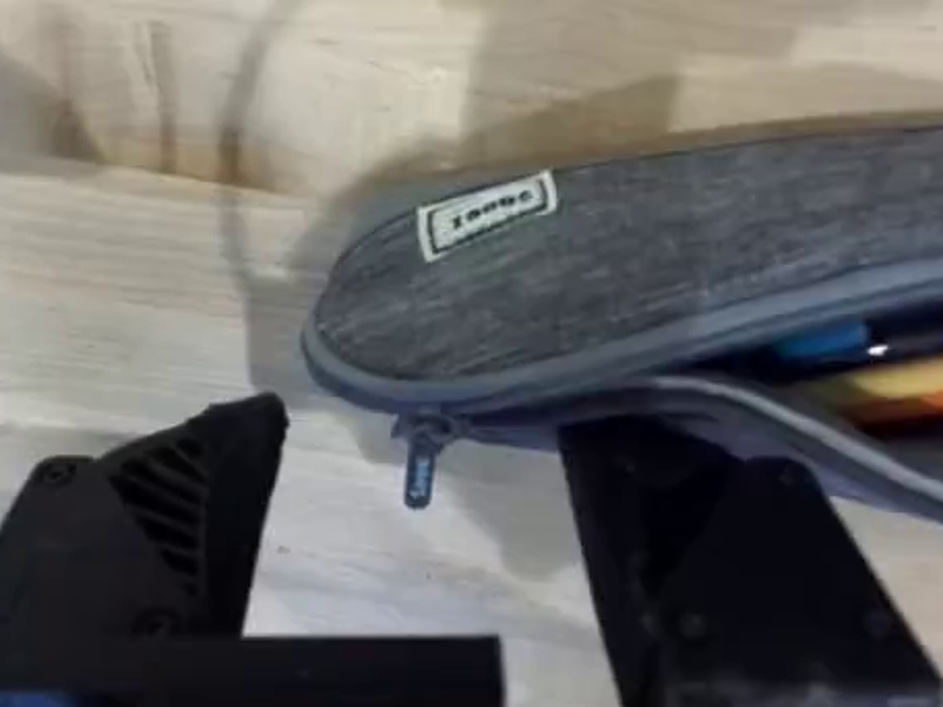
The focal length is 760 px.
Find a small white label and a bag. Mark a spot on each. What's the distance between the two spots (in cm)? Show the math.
Small white label: at (455, 220), depth ≈ 20.0 cm
Bag: at (534, 298), depth ≈ 16.8 cm
Gap across the image ≈ 2.8 cm
Depth gap = 20.0 − 16.8 = 3.2 cm
Distance = √(gap across the image² + depth gap²) = √(2.8² + 3.2²) = 4.3 cm
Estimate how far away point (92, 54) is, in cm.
23.5
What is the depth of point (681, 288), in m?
0.153
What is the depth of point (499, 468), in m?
0.274
